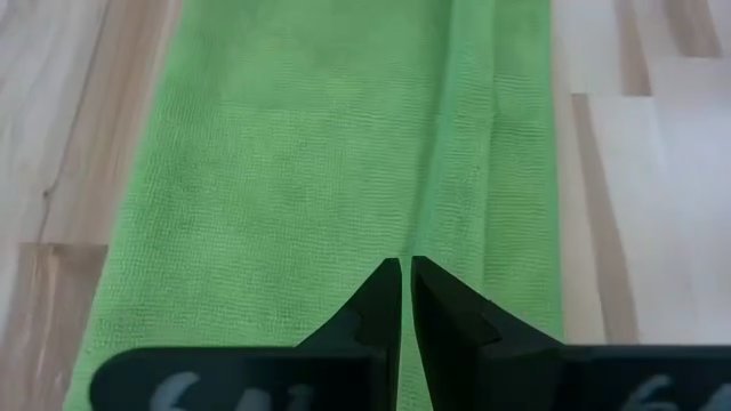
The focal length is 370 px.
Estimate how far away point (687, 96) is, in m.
0.19
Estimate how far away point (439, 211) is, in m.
0.16
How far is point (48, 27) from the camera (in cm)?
20.1
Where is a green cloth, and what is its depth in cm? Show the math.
Position in the image: (346, 146)
Opposite edges: (123, 205), (556, 190)
Size in the image = sqrt((556 - 123)**2 + (205 - 190)**2) = 433 px
Actual size ~ 20.1 cm
Depth = focal length * actual size / size in the image = 370 * 20.1 / 433 = 17.2 cm
